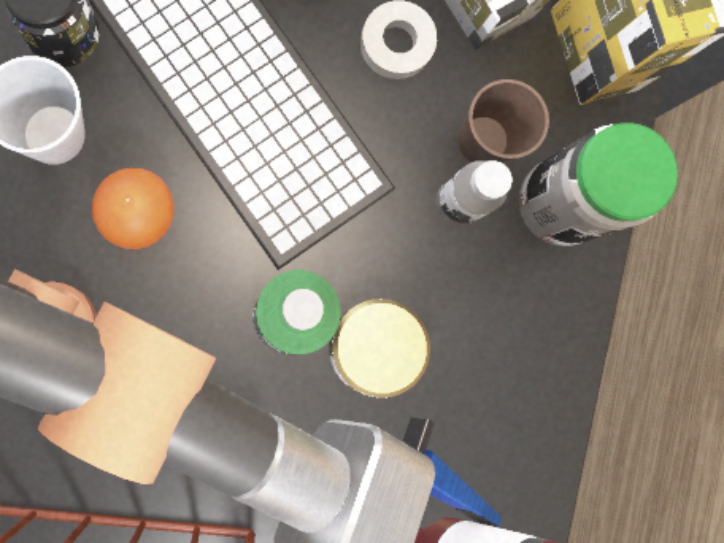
<question>Which lies at the greater depth: the cup seen at (504,123) or the jar seen at (50,8)?
1: the cup 2: the jar</question>
<answer>1</answer>
<question>What distance is the point at (361,353) from the camera at?
1: 77.7 cm 2: 124.4 cm 3: 48.5 cm</question>
<answer>1</answer>
<question>What's the distance from my viewpoint to the point at (453,280)?
1: 735.8 cm 2: 171.8 cm 3: 83.0 cm 4: 355.6 cm</question>
<answer>3</answer>
<question>Under 100 cm from the camera, the point at (631,161)?
1: No 2: Yes</question>
<answer>2</answer>
<question>Between the jar seen at (50,8) and the cup seen at (504,123), how far is it?
1: 41.4 cm 2: 26.1 cm</question>
<answer>1</answer>
<question>Estimate the distance between the camera and the point at (258,216).
1: 79.2 cm 2: 36.2 cm 3: 16.6 cm</question>
<answer>1</answer>
<question>From the point at (361,353), how far is the point at (267,332)?
1: 11.0 cm 2: 2.9 cm 3: 1.5 cm 4: 5.6 cm</question>
<answer>1</answer>
<question>Distance of the point at (267,332) from the lens?
1: 69.7 cm 2: 248.8 cm 3: 36.9 cm 4: 131.7 cm</question>
<answer>1</answer>
